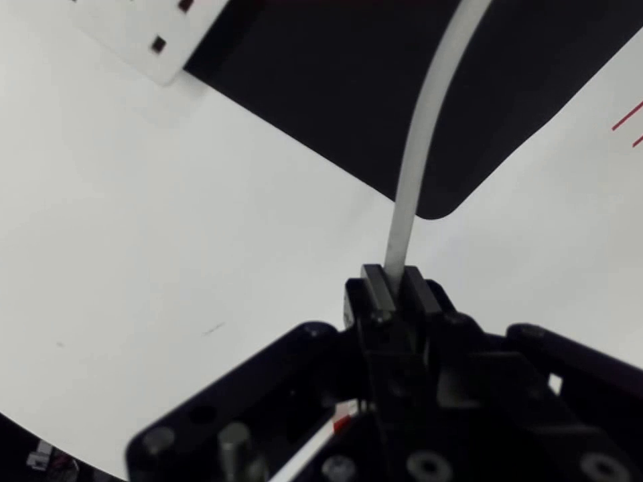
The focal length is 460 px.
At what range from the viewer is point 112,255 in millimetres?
299

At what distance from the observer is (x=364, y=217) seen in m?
0.32

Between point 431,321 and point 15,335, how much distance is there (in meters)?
0.32

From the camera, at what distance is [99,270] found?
11.97 inches

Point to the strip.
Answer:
[423,120]

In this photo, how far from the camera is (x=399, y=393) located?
90 millimetres

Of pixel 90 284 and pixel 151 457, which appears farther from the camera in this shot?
pixel 90 284

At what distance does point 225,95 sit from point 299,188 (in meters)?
0.07

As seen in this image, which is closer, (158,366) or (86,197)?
(86,197)

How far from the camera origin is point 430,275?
36.3 centimetres

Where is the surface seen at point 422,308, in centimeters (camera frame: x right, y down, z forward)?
(2.9, 2.0, 13.3)

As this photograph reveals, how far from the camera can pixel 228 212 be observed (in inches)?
11.68

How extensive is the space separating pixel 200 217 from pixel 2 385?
0.22 metres

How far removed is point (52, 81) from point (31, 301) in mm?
159

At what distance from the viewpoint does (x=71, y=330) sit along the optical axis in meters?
0.33

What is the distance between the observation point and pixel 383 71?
257 millimetres

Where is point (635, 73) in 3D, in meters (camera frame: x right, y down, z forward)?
(0.191, -0.102, 0.289)

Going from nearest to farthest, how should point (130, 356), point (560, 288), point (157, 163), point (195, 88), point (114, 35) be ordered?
1. point (114, 35)
2. point (195, 88)
3. point (157, 163)
4. point (130, 356)
5. point (560, 288)
